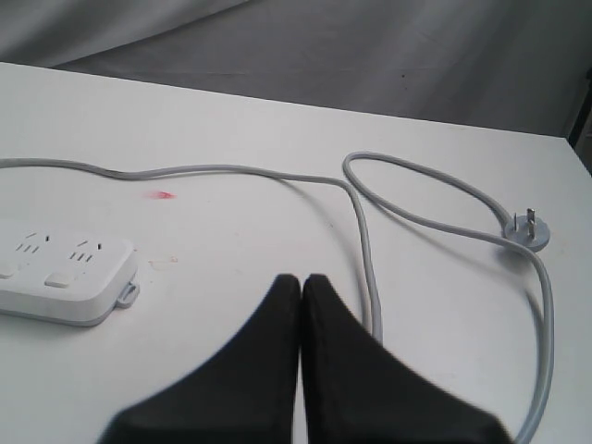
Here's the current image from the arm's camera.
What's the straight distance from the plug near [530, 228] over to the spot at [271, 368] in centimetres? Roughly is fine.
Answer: approximately 41 centimeters
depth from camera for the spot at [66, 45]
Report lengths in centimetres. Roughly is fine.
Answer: approximately 121 centimeters
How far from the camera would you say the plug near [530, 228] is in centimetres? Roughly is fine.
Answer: approximately 42 centimeters
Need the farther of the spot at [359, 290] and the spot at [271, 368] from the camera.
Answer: the spot at [359, 290]
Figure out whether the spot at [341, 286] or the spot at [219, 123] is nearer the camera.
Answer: the spot at [341, 286]
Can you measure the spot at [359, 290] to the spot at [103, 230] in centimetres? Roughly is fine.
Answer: approximately 23 centimeters
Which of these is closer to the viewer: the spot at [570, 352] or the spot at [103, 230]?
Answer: the spot at [570, 352]
